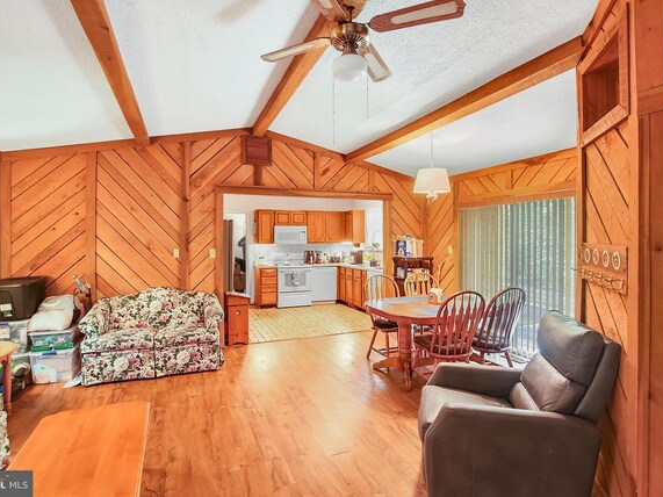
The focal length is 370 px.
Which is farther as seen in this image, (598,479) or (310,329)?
(310,329)

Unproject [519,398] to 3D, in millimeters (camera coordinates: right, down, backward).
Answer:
(1068, 855, -2129)

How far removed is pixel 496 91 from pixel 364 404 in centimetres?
274

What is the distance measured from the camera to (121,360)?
11.7ft

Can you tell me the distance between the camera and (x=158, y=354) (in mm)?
3717

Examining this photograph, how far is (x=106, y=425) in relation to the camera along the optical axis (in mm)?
1988

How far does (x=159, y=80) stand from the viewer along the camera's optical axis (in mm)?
2917

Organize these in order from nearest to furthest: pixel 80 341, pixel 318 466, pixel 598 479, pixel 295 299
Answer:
pixel 598 479
pixel 318 466
pixel 80 341
pixel 295 299

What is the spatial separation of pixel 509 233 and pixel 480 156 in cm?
102

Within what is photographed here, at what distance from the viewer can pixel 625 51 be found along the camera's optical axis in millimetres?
1583

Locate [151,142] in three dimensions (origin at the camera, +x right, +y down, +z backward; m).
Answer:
(-2.19, -1.29, -4.46)

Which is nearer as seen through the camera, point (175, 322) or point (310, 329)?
point (175, 322)

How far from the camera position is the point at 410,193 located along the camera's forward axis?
19.8ft

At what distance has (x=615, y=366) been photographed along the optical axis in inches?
65.4

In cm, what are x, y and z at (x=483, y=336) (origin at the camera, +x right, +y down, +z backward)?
(141, 82, -348)

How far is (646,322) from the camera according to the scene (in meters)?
1.48

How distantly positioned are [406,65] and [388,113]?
0.95 meters

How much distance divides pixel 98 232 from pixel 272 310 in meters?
3.64

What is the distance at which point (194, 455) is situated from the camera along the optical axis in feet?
7.83

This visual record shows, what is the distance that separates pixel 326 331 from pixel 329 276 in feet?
7.78

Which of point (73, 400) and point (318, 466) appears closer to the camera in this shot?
point (318, 466)

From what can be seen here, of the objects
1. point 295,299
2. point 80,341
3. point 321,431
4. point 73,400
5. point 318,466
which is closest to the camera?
point 318,466

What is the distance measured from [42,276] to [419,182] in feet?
13.8
